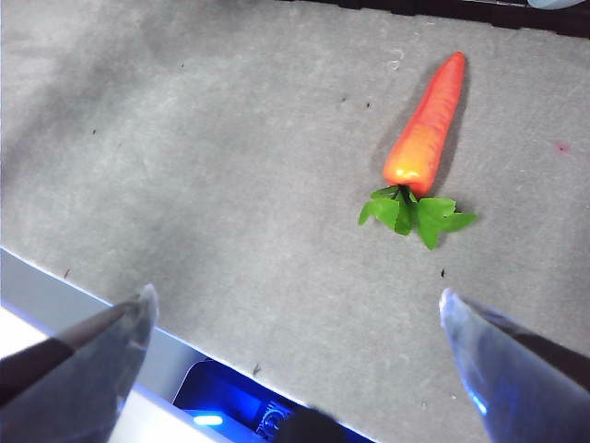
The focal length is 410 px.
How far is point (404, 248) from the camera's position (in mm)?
330

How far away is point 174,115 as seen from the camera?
437mm

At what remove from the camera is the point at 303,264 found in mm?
347

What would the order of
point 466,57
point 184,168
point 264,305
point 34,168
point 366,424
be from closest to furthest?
point 366,424
point 264,305
point 466,57
point 184,168
point 34,168

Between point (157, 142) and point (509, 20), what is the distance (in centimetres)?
35.0

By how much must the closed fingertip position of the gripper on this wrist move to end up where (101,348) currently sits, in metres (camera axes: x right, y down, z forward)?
(-0.047, 0.004, -0.035)

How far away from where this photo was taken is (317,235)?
352mm

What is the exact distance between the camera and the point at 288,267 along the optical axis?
0.350 m

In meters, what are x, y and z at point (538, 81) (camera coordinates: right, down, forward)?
(0.196, -0.115, 0.346)

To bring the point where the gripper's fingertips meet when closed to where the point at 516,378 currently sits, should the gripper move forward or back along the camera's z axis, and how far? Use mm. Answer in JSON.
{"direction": "back", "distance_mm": 37}

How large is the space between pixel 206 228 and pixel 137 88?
7.84 inches

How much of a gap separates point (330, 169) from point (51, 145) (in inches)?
12.86

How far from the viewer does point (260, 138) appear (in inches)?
15.71

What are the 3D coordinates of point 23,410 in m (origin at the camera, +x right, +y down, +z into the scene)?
(-0.050, 0.034, 0.075)

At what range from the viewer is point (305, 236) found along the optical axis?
1.165ft

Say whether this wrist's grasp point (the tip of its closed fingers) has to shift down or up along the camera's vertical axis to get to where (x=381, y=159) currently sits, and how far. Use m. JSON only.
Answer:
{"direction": "up", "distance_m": 0.079}

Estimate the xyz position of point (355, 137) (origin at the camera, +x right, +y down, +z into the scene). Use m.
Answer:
(0.048, -0.074, 0.373)

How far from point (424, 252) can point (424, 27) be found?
0.219m

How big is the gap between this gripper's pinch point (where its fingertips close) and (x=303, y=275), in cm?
21.1

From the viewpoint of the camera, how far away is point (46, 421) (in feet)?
0.266

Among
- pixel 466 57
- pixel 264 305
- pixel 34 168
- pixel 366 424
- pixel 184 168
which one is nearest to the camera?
pixel 366 424

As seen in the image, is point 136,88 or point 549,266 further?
point 136,88

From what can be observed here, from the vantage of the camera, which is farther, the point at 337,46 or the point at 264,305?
the point at 337,46

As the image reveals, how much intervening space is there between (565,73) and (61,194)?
490 mm

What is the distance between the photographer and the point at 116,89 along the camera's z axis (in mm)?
473

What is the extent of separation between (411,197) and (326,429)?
0.828 feet
